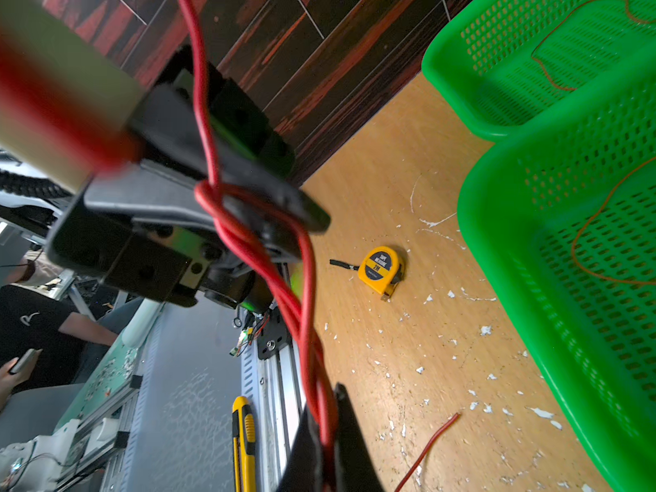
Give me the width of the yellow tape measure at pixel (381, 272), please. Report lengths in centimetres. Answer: 5.7 cm
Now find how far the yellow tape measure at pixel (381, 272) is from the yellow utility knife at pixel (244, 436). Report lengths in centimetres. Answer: 29.0 cm
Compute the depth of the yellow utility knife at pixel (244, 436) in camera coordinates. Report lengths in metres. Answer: 0.389 m
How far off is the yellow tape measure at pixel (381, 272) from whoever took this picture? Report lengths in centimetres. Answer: 37.0 cm
